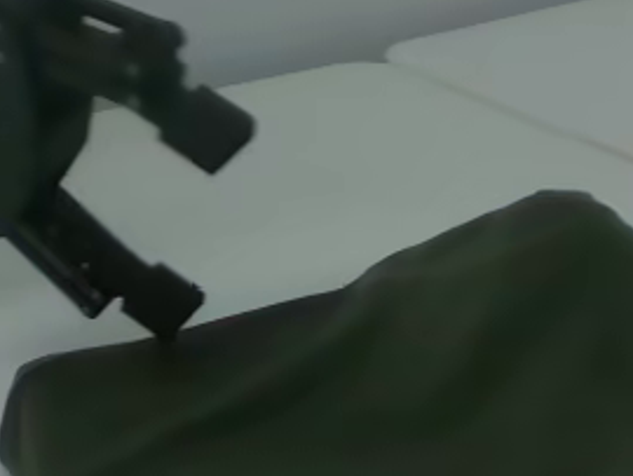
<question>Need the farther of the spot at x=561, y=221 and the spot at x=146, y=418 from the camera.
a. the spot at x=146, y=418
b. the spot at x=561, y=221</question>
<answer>b</answer>
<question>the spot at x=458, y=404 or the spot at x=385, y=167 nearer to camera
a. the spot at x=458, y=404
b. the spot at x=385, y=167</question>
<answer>a</answer>
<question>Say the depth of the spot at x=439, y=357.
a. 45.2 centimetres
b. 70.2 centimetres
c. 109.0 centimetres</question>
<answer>a</answer>
